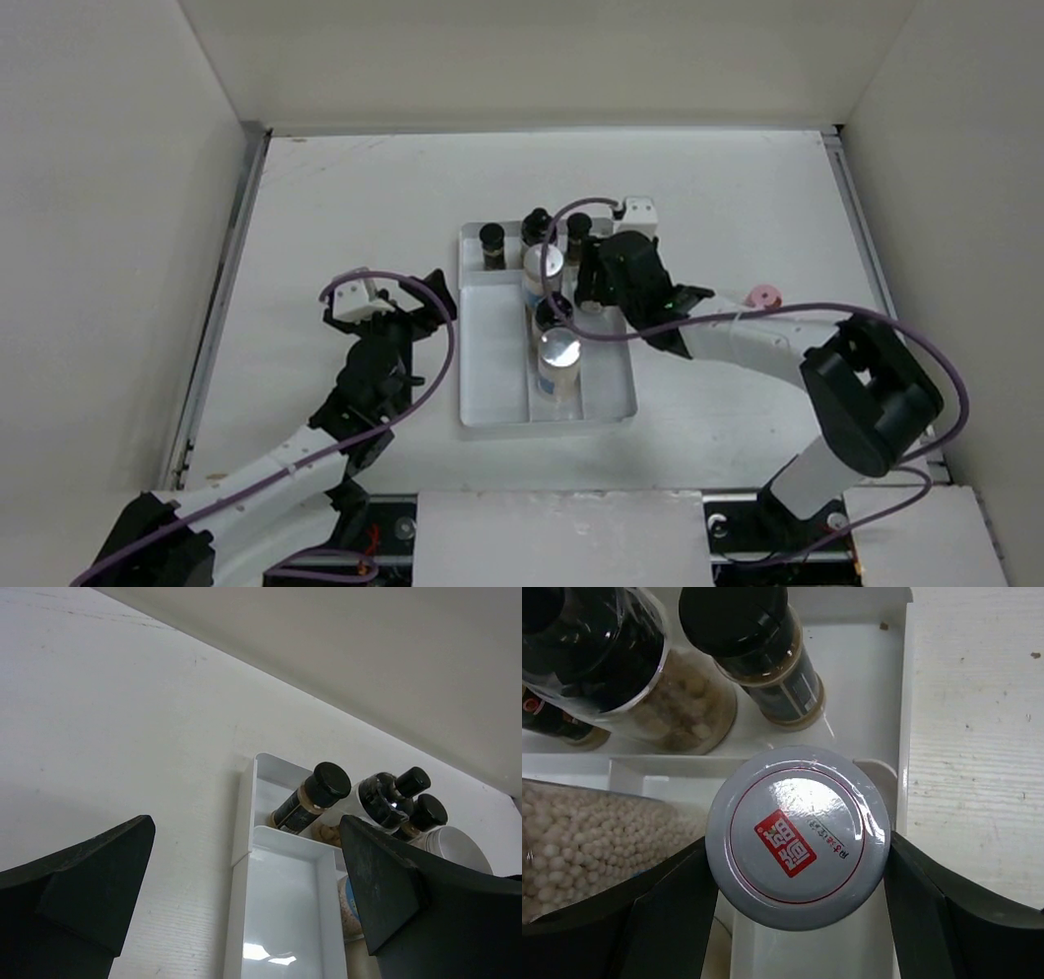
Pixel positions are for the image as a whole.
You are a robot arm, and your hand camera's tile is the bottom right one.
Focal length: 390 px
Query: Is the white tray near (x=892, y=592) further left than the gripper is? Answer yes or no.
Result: No
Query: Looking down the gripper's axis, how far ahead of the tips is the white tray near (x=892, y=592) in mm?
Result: It's 133mm.
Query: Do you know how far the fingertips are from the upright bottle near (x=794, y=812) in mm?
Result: Around 30mm to the upright bottle near (x=794, y=812).
